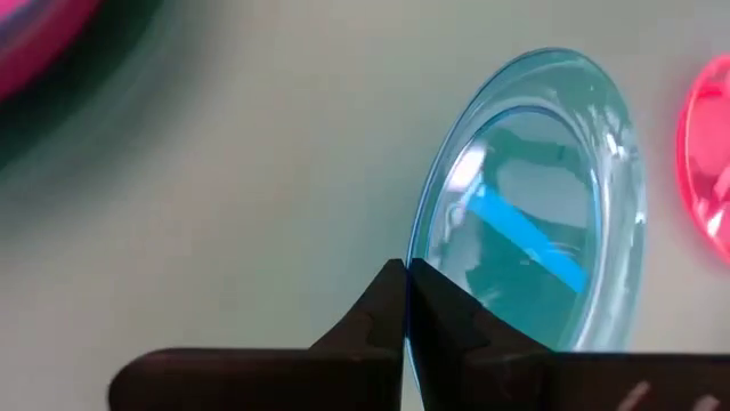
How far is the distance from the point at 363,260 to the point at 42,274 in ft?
0.382

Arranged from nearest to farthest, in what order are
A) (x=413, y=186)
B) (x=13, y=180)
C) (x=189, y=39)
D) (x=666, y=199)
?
(x=13, y=180) < (x=189, y=39) < (x=413, y=186) < (x=666, y=199)

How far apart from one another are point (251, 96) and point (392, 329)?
0.403 feet

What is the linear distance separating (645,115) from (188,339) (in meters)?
0.296

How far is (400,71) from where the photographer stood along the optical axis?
0.586 ft

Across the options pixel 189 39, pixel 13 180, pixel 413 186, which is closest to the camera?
pixel 13 180

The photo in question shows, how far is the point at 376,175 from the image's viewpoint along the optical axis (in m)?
0.171

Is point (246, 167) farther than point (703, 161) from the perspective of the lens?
No

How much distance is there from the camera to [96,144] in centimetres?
13.2

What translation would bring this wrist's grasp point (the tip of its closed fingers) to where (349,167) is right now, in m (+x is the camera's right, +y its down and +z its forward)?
(-0.018, -0.038, 0.057)

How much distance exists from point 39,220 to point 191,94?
6.8 cm

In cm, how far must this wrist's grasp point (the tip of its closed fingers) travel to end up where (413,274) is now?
1.7

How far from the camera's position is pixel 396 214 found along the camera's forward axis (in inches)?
6.83

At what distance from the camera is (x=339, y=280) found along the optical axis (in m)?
0.162

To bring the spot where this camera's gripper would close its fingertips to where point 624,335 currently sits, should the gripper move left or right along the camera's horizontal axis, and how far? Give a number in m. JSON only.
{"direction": "right", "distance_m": 0.146}

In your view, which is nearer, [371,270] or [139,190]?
[139,190]

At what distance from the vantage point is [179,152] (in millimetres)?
142

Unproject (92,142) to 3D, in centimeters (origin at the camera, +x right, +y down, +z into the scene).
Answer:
(-9.9, -2.4, 13.1)

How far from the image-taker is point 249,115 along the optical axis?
152mm

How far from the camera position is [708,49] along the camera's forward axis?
0.274 m

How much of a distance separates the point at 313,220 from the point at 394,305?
0.298 feet

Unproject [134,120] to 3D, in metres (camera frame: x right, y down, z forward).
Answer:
(-0.088, -0.033, 0.137)

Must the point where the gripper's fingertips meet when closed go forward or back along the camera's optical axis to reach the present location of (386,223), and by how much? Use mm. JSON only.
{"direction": "forward", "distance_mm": 62}

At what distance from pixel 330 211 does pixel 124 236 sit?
7.8 cm

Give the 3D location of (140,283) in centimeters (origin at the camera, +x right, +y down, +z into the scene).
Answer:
(-8.4, 2.7, 13.4)

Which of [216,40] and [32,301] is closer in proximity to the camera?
[32,301]

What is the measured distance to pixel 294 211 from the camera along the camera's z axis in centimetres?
15.6
